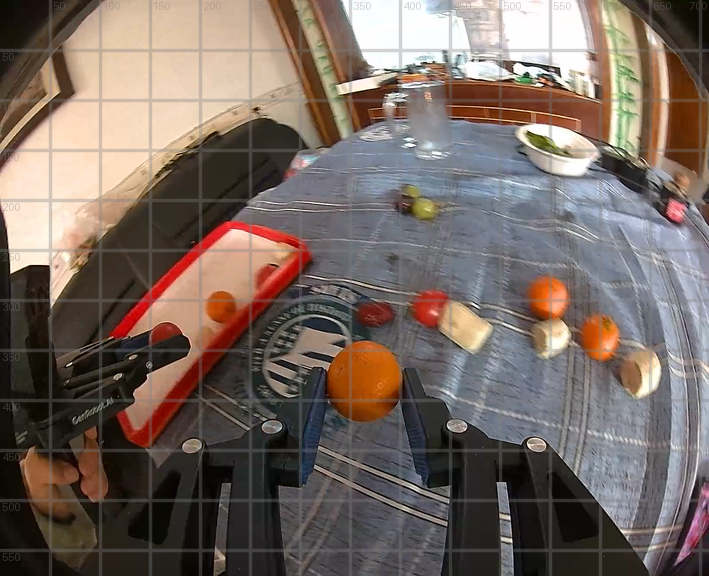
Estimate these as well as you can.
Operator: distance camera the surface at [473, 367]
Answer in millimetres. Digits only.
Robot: 186
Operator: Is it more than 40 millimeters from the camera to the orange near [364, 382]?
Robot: Yes.
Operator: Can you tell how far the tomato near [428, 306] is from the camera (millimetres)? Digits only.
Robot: 205
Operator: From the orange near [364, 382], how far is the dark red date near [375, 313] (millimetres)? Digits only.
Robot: 125
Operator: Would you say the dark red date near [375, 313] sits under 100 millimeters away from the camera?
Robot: No.
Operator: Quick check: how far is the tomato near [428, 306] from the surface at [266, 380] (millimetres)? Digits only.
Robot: 152
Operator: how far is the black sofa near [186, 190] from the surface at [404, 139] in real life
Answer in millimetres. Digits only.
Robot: 914
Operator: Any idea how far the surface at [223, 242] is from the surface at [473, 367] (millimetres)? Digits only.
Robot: 394
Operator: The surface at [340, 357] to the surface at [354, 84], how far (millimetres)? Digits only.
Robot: 1354
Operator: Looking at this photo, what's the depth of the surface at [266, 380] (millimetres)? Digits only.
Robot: 224
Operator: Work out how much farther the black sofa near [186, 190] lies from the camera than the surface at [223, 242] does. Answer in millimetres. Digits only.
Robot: 474
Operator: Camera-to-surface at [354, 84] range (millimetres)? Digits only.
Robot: 968
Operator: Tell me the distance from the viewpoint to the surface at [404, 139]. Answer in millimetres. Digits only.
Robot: 428
